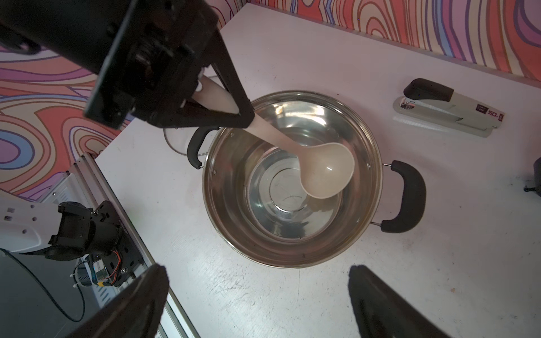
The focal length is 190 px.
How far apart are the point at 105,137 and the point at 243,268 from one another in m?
0.59

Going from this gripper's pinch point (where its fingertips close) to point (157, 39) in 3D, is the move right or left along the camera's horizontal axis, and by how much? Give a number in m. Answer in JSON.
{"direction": "left", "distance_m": 0.047}

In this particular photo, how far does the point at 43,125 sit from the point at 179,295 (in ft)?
1.78

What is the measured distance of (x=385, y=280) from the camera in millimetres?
295

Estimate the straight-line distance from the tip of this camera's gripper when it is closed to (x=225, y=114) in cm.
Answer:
11.4

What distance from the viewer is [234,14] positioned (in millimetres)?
707

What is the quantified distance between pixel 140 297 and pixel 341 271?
12.58 inches

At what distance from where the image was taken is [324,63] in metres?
0.49

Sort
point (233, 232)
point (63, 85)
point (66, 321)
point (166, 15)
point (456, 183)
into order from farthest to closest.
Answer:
point (63, 85)
point (66, 321)
point (456, 183)
point (233, 232)
point (166, 15)

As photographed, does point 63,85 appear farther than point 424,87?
Yes

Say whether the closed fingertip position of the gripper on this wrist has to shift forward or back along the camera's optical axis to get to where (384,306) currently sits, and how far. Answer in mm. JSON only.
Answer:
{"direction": "back", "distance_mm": 26}

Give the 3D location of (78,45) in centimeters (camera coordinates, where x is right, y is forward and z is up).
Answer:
(-8.6, 8.9, 5.4)

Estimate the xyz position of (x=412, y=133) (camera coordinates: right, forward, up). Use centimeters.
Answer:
(29.7, 37.1, 6.4)

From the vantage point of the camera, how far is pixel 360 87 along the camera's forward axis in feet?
1.44

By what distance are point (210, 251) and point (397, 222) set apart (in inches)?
12.75

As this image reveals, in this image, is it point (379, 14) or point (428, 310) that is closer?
point (428, 310)

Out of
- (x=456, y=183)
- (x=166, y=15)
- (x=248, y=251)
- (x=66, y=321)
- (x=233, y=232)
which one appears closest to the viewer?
(x=166, y=15)

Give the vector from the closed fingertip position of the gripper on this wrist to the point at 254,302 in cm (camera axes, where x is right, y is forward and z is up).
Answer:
(-1.3, 23.3, -16.6)

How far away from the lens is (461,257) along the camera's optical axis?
284 mm

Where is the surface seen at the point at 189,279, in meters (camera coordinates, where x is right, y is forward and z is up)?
(-0.141, 0.372, -0.204)

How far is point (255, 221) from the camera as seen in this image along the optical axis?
1.235 feet

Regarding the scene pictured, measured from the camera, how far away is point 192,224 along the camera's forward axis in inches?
16.45

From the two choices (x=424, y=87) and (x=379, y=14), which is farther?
(x=379, y=14)

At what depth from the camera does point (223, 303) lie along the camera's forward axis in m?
0.34

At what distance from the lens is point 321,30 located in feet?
1.77

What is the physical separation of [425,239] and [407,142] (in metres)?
0.17

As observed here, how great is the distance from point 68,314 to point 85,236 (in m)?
0.20
